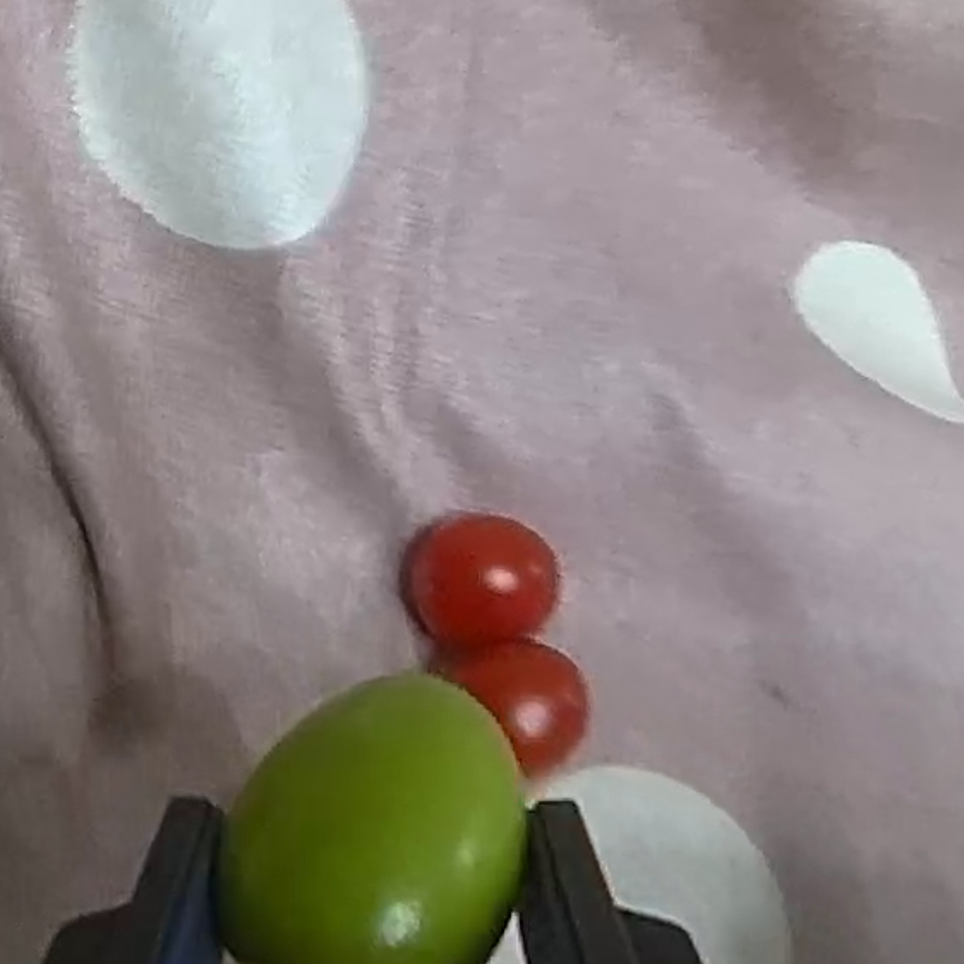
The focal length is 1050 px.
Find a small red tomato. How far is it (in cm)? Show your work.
Location: (481, 573)
Edge pixels: (405, 581), (558, 581)
Apparent size = 558 - 405 = 153 px
Real size ≈ 3.1 cm
Depth = focal length · real size / apparent size = 1050 · 3.1 / 153 = 21.3 cm
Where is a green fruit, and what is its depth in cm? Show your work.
Location: (376, 837)
Edge pixels: (252, 774), (502, 928)
Apparent size = √((502 - 252)² + (928 - 774)²) = 294 px
Real size ≈ 3.1 cm
Depth = focal length · real size / apparent size = 1050 · 3.1 / 294 = 11.1 cm
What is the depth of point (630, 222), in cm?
23.7
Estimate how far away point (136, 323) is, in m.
0.194
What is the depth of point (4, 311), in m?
0.170
